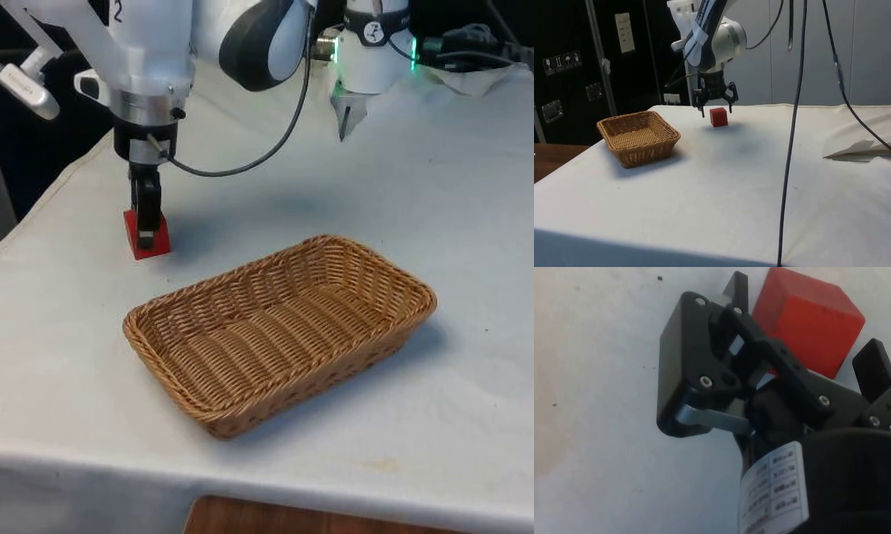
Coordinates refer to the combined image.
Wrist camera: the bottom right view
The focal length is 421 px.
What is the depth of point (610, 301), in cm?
25.7
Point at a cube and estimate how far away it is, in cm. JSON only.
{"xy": [808, 326], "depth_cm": 22.6}
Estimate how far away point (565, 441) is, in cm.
30.7
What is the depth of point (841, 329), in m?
0.230
